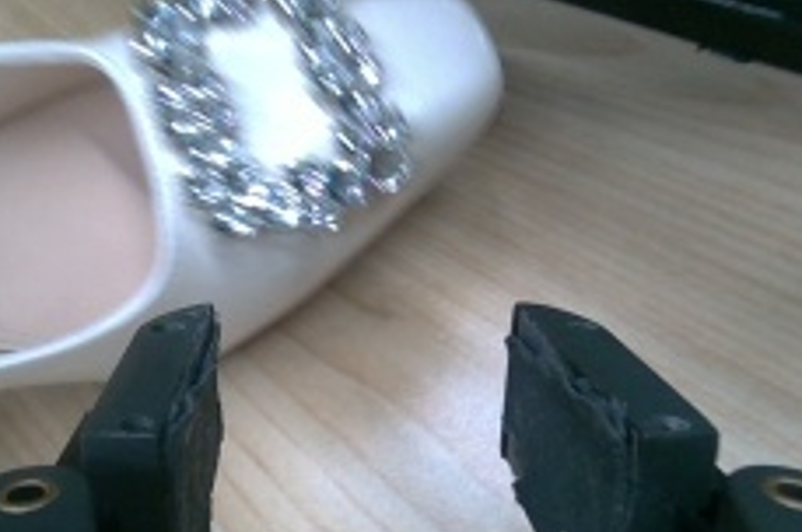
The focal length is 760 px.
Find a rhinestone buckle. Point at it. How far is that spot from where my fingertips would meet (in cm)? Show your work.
Where the fingertips would meet: at (363, 369), depth ≈ 11.2 cm
Rhinestone buckle: at (295, 194), depth ≈ 14.6 cm
Forward = object depth - fingertip depth = 14.6 - 11.2 = 3.4 cm
Right of the fingertips ≈ -1.0 cm
Down from the fingertips ≈ -3.2 cm
Straight-line distance = √(forward² + right² + down²) = √(3.4² + (-1.0)² + (-3.2)²) = 4.8 cm
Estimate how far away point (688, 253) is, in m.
0.158
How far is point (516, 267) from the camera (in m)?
0.167
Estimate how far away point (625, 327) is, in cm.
15.4
